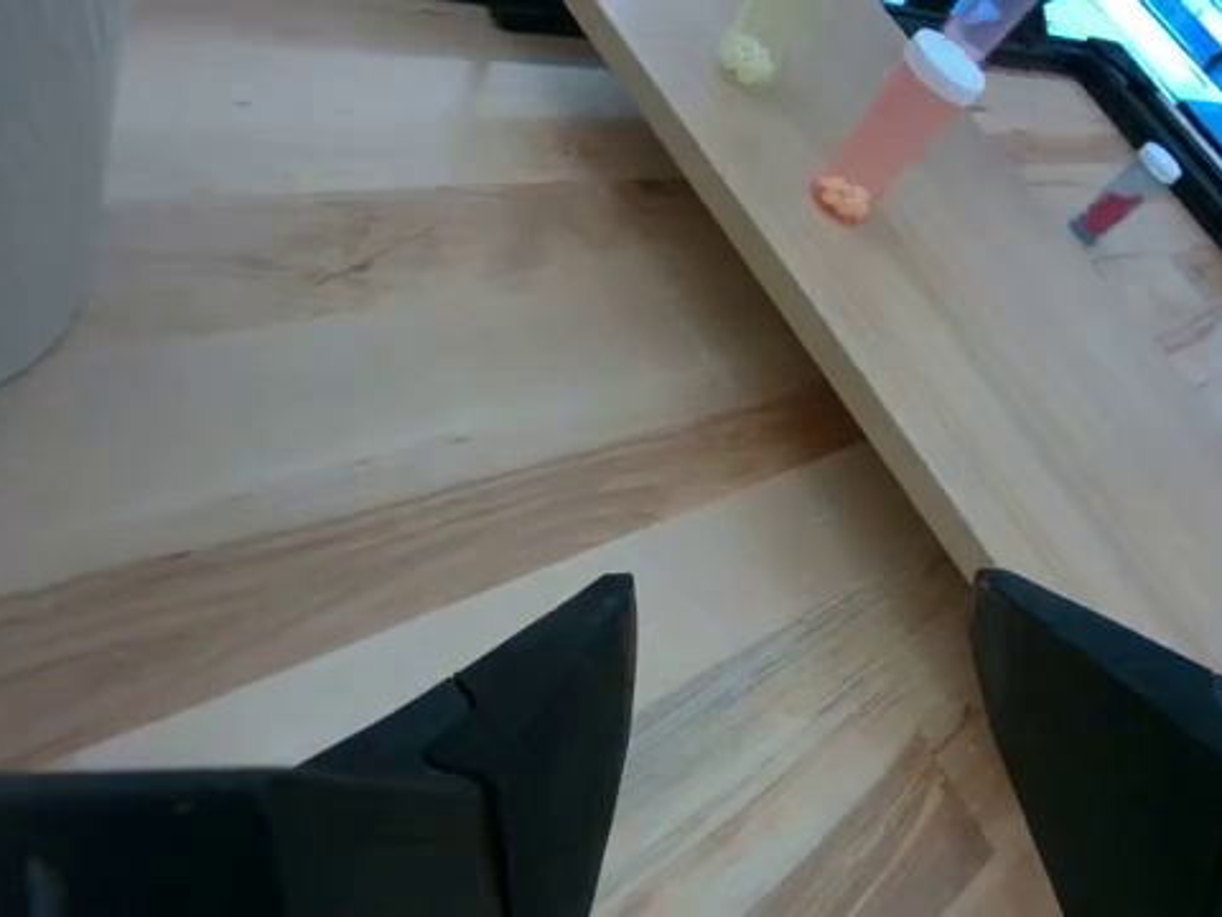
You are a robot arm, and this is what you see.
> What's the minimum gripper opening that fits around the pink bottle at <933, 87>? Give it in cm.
Approximately 2.4 centimeters.
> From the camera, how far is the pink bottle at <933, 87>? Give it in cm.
Approximately 25.1 centimeters.
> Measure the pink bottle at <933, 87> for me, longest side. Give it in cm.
Approximately 6.5 centimeters.
